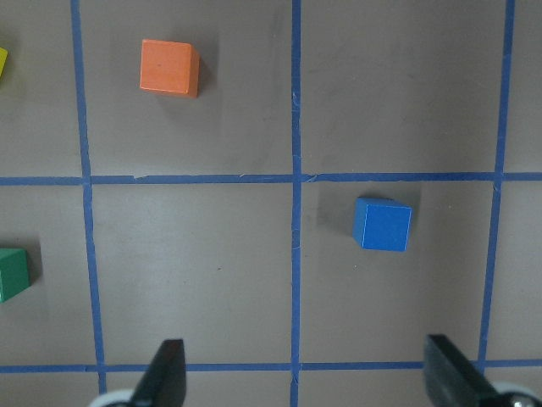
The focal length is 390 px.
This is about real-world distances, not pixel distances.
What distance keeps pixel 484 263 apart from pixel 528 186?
10.4 cm

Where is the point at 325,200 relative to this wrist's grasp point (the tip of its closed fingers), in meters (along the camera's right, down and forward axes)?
(0.048, -0.060, 0.305)

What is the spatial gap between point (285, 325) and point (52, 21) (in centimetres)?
44.2

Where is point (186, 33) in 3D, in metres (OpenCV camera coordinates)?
(-0.099, -0.185, 0.434)

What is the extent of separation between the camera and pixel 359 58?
1.442 feet

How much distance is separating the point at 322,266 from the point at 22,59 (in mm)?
418

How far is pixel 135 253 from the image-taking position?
47.2 cm

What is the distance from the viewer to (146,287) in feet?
1.57

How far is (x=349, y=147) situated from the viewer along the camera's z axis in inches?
17.93

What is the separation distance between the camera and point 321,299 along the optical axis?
0.48 metres

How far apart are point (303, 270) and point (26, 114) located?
369 millimetres

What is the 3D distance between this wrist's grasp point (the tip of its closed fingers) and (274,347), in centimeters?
35.7

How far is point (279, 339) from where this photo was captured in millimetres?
493

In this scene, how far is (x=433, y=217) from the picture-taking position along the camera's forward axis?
0.47 meters

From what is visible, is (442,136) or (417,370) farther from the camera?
(417,370)

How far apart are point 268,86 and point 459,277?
0.33 metres

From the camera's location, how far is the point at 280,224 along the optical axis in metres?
0.47

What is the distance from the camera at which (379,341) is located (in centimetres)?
49.4

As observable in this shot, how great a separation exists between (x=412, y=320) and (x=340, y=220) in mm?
157

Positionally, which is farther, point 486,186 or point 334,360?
point 334,360

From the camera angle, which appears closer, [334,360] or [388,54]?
[388,54]

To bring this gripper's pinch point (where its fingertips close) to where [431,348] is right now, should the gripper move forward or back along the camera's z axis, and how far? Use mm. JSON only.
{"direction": "back", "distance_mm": 22}

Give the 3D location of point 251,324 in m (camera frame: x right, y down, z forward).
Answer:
(-0.030, 0.154, 0.489)

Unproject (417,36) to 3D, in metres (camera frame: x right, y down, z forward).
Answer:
(0.159, -0.183, 0.437)

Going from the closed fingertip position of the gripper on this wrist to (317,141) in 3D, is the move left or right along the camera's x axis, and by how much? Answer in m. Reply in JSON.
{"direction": "right", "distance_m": 0.037}
